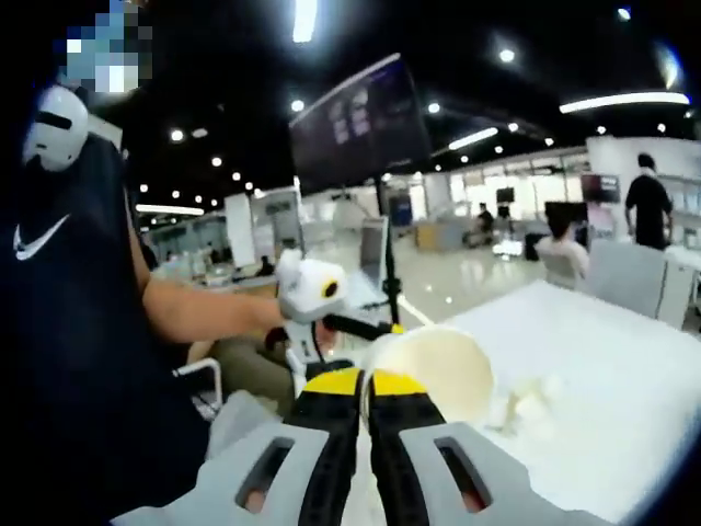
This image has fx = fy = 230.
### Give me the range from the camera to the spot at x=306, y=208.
20.4 feet.

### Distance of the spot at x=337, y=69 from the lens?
5.9 feet.

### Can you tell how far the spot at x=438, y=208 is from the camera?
18.3 feet.

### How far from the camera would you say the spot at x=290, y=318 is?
0.9 feet.

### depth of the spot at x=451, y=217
17.9 feet.

